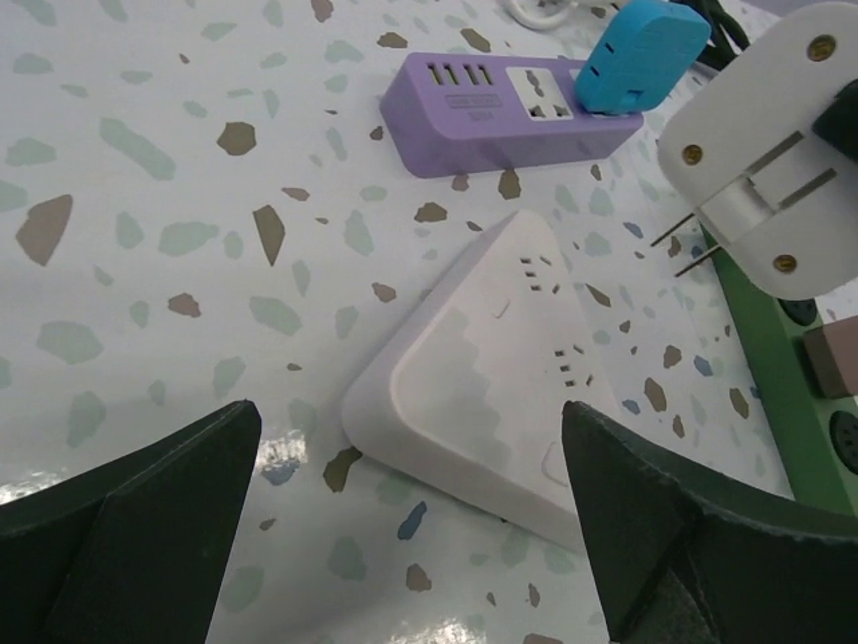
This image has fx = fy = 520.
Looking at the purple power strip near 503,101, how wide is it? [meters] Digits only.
0.057
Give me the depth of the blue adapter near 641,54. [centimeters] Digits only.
25.8
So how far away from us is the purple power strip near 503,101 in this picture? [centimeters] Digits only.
25.8
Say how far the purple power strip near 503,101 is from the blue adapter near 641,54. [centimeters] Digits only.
7.3
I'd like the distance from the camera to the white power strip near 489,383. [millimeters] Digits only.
183
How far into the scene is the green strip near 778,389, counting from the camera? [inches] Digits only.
12.2
